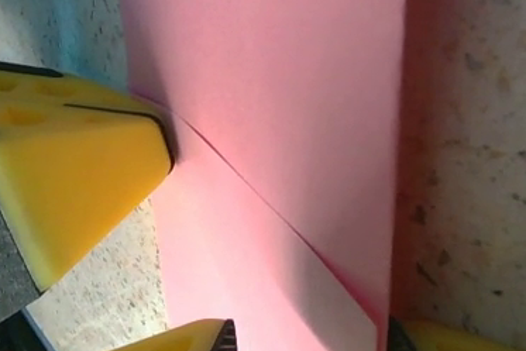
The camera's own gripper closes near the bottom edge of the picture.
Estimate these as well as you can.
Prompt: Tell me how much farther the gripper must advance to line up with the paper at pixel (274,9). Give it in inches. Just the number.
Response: 0.8

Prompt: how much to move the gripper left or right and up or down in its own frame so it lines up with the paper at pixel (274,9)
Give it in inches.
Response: 0.2 to the left and 2.1 up

